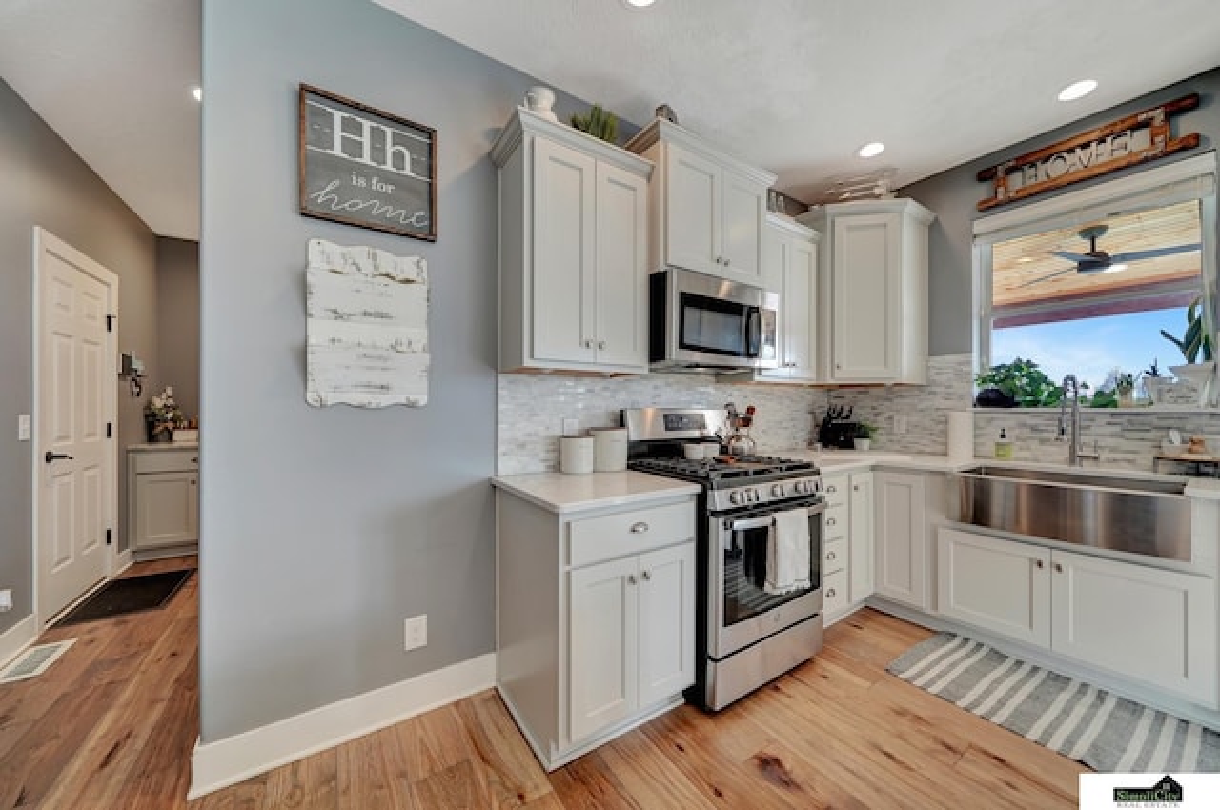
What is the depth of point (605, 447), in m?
2.23
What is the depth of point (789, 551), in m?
2.02
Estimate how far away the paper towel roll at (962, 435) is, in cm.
287.5
